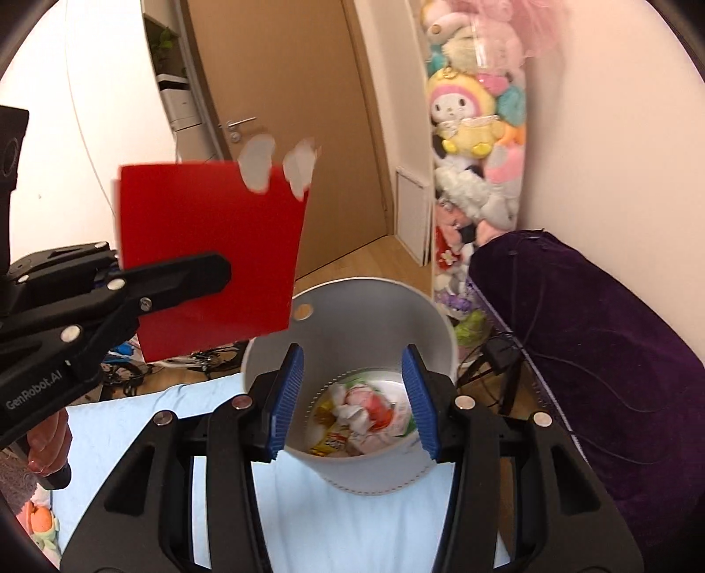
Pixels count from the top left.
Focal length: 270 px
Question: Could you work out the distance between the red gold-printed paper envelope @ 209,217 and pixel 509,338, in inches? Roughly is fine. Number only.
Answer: 22

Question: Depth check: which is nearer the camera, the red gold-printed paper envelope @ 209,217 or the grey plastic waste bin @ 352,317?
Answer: red gold-printed paper envelope

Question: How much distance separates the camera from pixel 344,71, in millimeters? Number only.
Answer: 1115

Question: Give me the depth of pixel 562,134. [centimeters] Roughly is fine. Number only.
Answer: 41

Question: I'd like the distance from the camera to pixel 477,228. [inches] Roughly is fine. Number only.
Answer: 25

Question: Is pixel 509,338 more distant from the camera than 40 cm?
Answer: Yes

